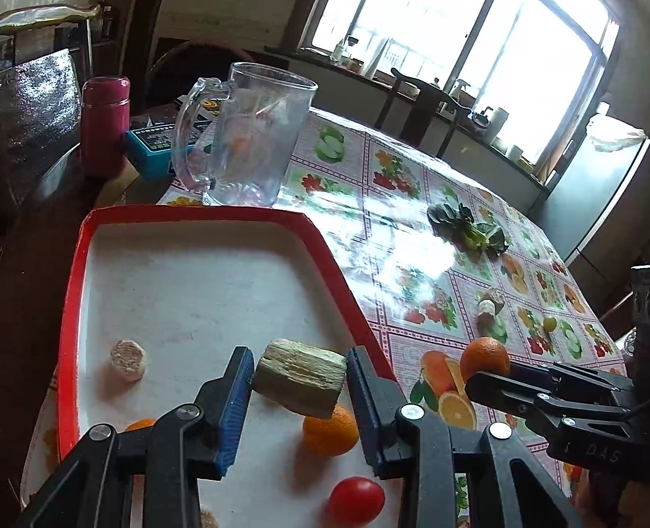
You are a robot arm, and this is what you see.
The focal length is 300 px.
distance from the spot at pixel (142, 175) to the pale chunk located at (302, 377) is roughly 308 mm
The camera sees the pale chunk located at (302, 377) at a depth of 102 mm.
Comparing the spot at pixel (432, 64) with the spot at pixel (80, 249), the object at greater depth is the spot at pixel (432, 64).
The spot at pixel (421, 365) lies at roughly 252 mm from the camera.
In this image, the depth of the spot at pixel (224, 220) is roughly 262 mm.
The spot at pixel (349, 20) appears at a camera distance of 1297 mm.
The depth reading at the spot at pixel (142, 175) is 289 mm.
